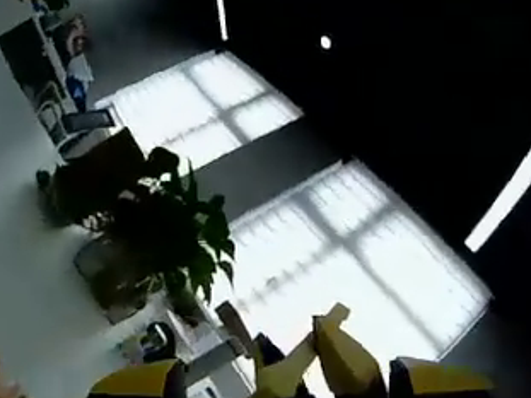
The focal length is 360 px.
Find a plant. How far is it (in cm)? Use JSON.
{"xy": [175, 233], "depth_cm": 75.8}
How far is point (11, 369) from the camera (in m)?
0.221
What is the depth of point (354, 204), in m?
2.794
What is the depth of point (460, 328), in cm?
223.9
